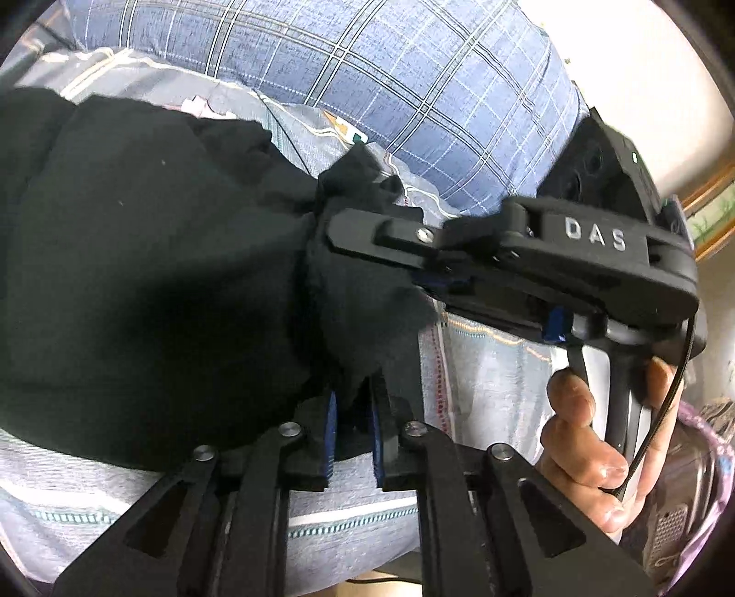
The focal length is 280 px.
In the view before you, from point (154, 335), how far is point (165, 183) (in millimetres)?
70

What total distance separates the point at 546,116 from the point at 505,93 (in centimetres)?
13.3

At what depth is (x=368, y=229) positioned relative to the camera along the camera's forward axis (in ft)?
0.327

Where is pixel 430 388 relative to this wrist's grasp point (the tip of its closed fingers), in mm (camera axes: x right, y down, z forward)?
(59, 33, 76)

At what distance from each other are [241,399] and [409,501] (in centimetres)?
14.1

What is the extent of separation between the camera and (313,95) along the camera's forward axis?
297mm

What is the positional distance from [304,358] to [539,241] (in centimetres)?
10.5

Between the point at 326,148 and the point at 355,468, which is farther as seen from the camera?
the point at 326,148

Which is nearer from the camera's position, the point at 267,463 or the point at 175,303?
the point at 267,463

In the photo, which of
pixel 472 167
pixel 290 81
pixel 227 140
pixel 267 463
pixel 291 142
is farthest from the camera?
pixel 472 167

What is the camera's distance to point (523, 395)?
1.044 ft

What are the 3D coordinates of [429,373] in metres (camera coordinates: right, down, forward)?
(0.059, 0.056, 0.212)

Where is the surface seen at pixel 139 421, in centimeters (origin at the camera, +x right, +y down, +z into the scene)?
(-8.4, 4.7, 8.0)

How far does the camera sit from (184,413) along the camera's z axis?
0.093 metres

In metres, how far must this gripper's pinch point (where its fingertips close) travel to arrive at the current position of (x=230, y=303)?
0.065

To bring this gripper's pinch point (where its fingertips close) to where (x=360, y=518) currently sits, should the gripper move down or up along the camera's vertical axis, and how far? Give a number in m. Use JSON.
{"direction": "down", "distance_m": 0.099}

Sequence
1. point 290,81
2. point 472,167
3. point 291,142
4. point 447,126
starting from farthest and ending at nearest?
1. point 472,167
2. point 447,126
3. point 290,81
4. point 291,142

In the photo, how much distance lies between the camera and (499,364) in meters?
0.300

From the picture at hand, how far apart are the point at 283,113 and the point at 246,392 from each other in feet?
0.989

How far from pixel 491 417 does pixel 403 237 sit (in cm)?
25.4

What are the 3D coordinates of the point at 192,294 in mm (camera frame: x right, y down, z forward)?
(-65, -3, 101)

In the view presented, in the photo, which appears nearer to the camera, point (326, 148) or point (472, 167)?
point (326, 148)

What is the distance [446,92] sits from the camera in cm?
31.9

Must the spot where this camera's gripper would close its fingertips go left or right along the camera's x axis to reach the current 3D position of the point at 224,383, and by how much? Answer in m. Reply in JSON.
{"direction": "left", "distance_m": 0.054}

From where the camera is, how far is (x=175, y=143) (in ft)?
0.367

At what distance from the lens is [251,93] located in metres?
0.255

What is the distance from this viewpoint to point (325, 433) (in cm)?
8.2
